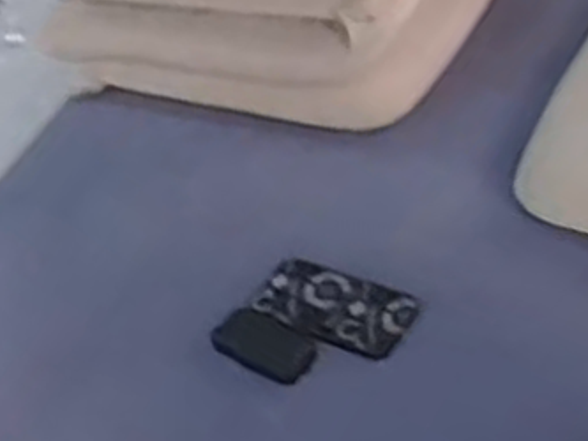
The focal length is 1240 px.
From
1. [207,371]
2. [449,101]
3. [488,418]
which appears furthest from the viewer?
[449,101]

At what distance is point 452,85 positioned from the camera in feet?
4.801

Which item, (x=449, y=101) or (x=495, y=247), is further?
(x=449, y=101)

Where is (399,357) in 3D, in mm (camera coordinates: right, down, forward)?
(105, 136, 1227)

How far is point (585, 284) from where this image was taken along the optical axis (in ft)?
4.037

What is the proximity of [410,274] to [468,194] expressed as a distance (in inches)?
5.25

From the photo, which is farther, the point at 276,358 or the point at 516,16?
the point at 516,16

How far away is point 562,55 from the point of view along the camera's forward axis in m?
1.479

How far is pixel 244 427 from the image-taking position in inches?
47.60

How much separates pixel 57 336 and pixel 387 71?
0.479m

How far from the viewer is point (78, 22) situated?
1.602 metres

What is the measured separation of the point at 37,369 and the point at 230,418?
24.7cm

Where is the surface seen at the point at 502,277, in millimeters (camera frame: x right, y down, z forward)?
(213, 58, 1259)

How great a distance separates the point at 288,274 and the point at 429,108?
28.0cm

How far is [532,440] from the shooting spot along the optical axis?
117.3cm

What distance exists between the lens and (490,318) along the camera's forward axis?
123.6 centimetres

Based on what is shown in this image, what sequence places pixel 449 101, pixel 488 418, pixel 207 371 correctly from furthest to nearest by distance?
1. pixel 449 101
2. pixel 207 371
3. pixel 488 418

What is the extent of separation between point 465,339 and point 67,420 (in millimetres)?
429

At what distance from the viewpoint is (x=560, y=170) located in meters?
1.269

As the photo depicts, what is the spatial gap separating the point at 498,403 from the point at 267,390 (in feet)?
0.754

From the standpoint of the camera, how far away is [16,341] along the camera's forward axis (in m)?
1.365

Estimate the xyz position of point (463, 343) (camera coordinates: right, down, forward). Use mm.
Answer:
(170, 123, 1231)
